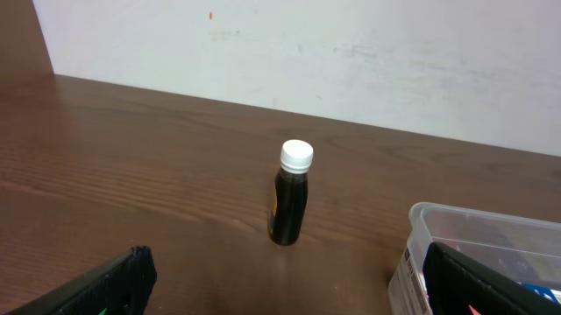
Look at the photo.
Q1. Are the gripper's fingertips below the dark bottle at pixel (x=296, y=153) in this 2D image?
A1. yes

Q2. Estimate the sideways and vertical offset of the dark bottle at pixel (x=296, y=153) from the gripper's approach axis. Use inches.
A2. right: 0.5in, down: 1.5in

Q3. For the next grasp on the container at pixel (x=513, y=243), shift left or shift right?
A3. right

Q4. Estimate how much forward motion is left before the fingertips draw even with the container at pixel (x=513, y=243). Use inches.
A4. 4.7in

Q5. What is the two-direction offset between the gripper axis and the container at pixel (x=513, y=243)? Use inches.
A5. right: 8.0in, down: 4.1in

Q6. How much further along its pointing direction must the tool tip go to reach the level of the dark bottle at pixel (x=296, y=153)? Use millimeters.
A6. 165mm

